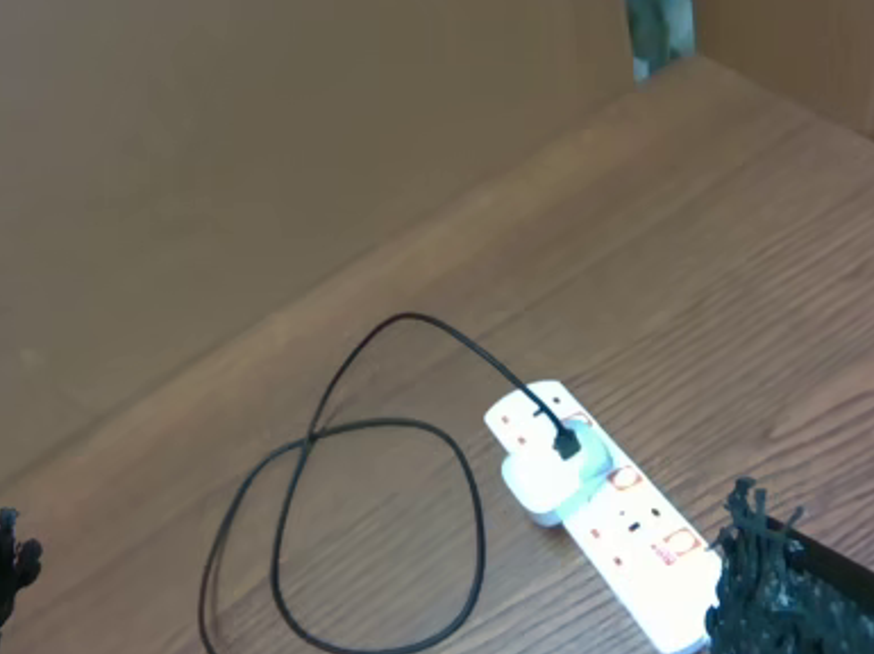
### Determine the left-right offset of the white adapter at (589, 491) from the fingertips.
14.3 centimeters to the right

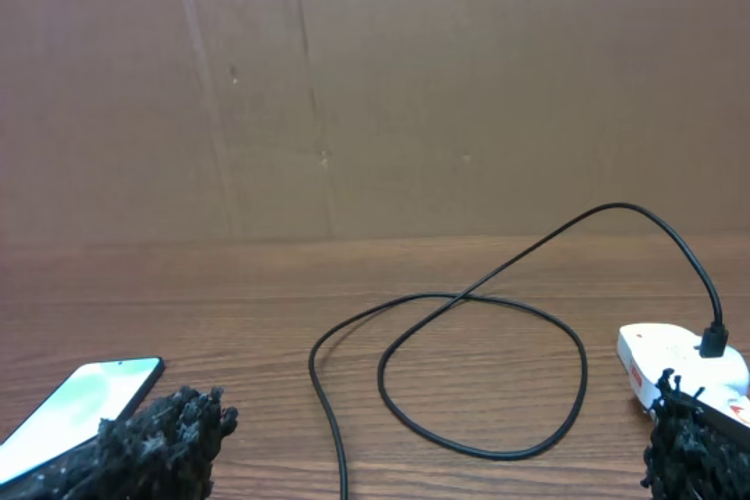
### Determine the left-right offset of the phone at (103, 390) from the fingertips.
28.8 centimeters to the left

